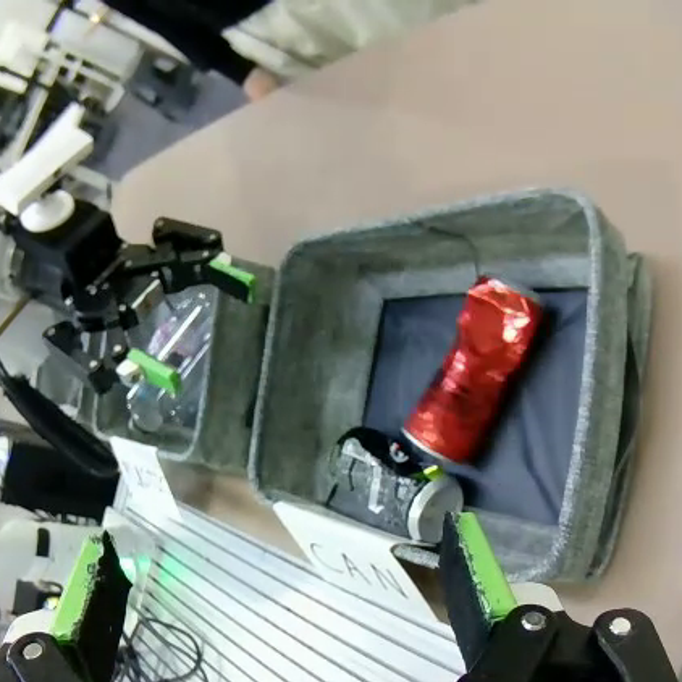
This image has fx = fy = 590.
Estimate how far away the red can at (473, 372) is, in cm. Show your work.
Actual span ≈ 12.9 cm
Edge pixels: (434, 456), (515, 286)
Apparent span = √((515 − 434)² + (456 − 286)²) = 188 px
Depth = focal length × actual span ÷ apparent span = 590 × 12.9 ÷ 188 = 40.5 cm
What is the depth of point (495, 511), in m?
0.391
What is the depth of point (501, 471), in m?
0.393
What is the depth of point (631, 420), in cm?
32.2
